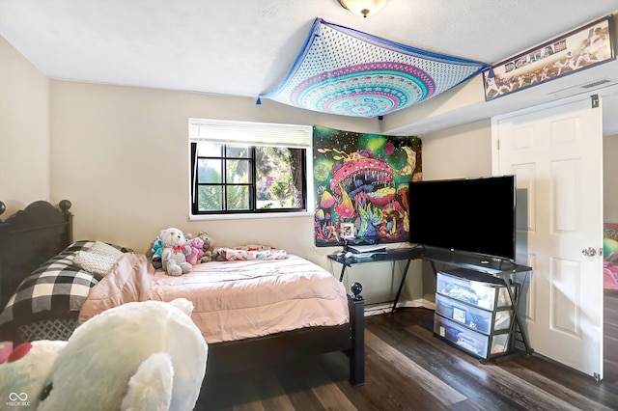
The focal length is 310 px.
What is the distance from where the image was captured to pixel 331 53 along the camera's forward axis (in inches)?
71.7

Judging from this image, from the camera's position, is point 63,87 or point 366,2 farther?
point 63,87

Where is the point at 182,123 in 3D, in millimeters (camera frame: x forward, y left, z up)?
(2850, 1182, 769)

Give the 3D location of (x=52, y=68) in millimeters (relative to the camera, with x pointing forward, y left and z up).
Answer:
(2318, 1942, 1035)

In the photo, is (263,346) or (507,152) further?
(507,152)

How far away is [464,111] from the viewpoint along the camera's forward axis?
104 inches

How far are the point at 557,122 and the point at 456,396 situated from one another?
2.14m

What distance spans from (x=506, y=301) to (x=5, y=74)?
12.4 feet

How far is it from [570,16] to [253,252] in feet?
8.78

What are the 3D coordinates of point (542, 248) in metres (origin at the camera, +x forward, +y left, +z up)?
(2.47, -1.88, -0.35)

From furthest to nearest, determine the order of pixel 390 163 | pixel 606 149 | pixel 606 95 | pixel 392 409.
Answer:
pixel 606 149, pixel 390 163, pixel 606 95, pixel 392 409

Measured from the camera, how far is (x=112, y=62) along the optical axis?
2.20 metres

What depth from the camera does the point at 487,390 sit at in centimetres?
202

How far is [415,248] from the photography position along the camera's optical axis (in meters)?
3.26

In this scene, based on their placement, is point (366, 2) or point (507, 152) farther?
point (507, 152)

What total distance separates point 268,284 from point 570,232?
88.8 inches

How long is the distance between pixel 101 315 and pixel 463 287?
2601mm

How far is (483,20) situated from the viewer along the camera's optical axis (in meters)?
1.68

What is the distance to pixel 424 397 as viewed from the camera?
6.36ft

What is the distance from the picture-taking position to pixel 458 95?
8.37ft

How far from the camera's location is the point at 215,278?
83.9 inches

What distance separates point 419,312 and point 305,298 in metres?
2.01

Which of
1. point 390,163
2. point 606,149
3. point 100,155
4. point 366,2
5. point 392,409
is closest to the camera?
point 366,2
